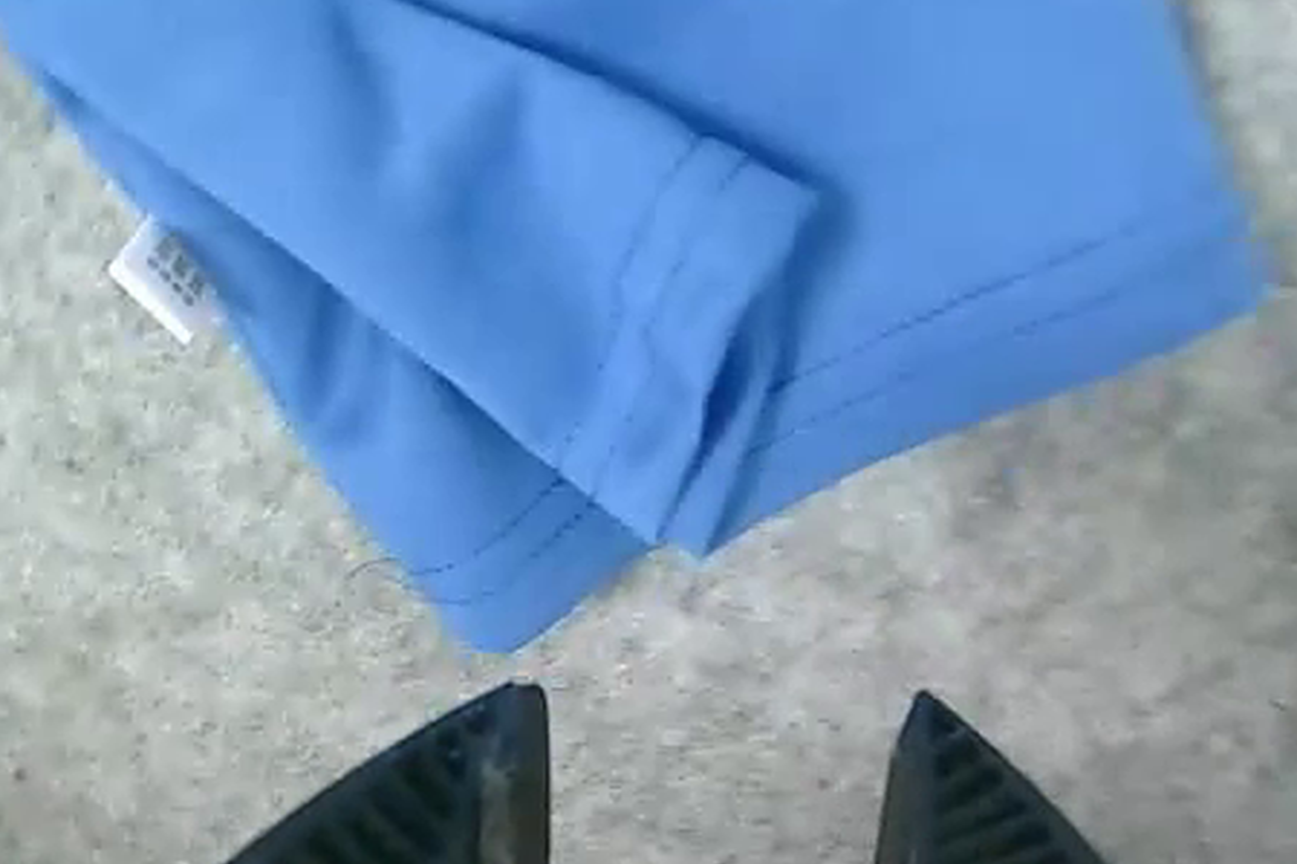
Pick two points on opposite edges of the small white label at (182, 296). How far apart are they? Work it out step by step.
Physical size ≈ 1.7 cm
Edges: (129, 243), (212, 326)
Apparent size = √((212 − 129)² + (326 − 243)²) = 117 px
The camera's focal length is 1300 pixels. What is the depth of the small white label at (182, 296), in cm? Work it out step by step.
Depth = focal length × physical size / apparent size = 1300 × 1.7 / 117 = 18.9 cm
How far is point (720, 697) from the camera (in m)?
0.23
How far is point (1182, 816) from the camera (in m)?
0.24
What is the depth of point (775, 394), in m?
0.20
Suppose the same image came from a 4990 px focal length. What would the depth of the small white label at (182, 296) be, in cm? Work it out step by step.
Depth = focal length × physical size / apparent size = 4990 × 1.7 / 117 = 72.5 cm
